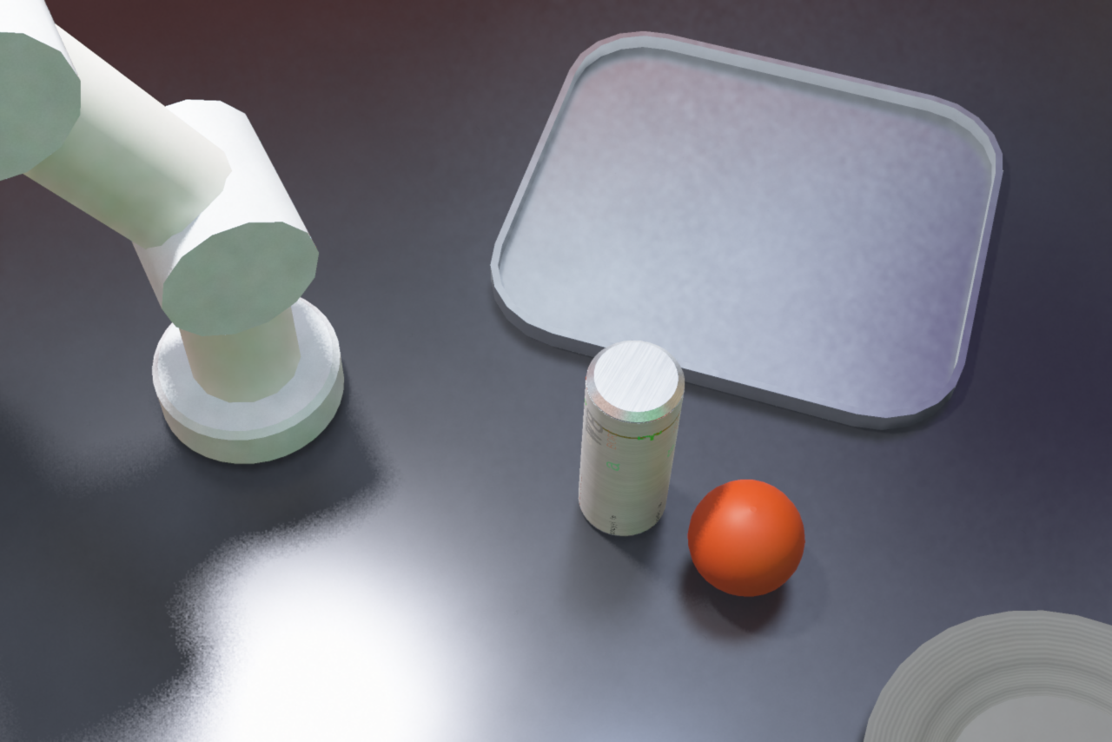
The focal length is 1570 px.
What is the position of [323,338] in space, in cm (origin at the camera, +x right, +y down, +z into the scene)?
(-14.4, -2.0, 97.2)

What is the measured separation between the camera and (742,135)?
1.119 metres

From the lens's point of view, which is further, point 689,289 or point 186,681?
point 689,289

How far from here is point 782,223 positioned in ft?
3.522

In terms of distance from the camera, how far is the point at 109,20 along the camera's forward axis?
1.175 m

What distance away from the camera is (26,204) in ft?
3.520

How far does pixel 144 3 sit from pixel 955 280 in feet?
2.068

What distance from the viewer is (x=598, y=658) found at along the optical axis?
89.4cm

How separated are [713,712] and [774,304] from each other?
0.288m

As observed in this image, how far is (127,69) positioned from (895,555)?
0.645 m

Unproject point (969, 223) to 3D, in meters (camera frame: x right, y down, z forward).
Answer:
(0.283, -0.101, 1.077)

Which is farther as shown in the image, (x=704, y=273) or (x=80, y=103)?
(x=704, y=273)

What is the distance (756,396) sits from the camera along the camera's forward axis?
0.992m

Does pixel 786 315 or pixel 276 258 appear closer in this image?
pixel 276 258

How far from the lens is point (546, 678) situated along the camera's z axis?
887 mm

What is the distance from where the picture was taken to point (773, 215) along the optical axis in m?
1.077

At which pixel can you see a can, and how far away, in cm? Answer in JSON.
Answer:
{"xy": [629, 436], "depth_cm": 84.2}

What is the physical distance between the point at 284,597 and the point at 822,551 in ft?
1.041
